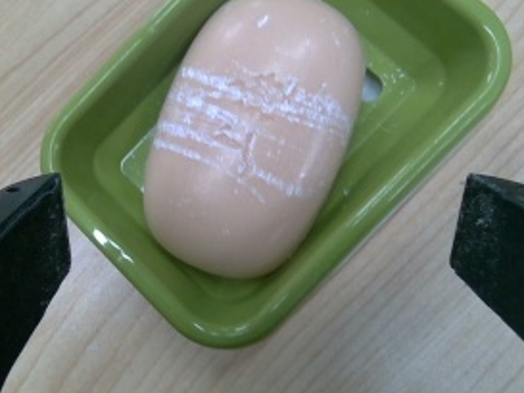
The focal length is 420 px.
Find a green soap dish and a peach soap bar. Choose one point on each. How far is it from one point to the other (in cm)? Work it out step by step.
Green soap dish: pixel (444, 12), depth ≈ 12.6 cm
Peach soap bar: pixel (256, 127), depth ≈ 12.1 cm
Gap across the image ≈ 6.8 cm
Depth gap = 12.6 - 12.1 = 0.5 cm
Distance = √(gap across the image² + depth gap²) = √(6.8² + 0.5²) = 6.8 cm
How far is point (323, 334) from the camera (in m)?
0.150
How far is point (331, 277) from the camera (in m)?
0.151
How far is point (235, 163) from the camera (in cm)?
12.2
